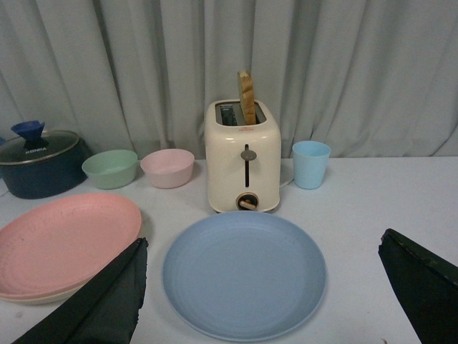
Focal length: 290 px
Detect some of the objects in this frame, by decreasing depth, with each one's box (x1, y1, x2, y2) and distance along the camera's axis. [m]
1. green bowl: [82, 150, 139, 189]; 0.688 m
2. pink bowl: [140, 148, 195, 188]; 0.687 m
3. glass pot lid: [0, 130, 79, 166]; 0.594 m
4. dark blue pot: [0, 130, 91, 199]; 0.581 m
5. light blue cup: [293, 140, 331, 189]; 0.557 m
6. bread slice: [238, 70, 256, 125]; 0.498 m
7. cream toaster: [204, 100, 281, 212]; 0.464 m
8. pink plate: [0, 193, 142, 304]; 0.455 m
9. blue plate: [162, 211, 326, 342]; 0.405 m

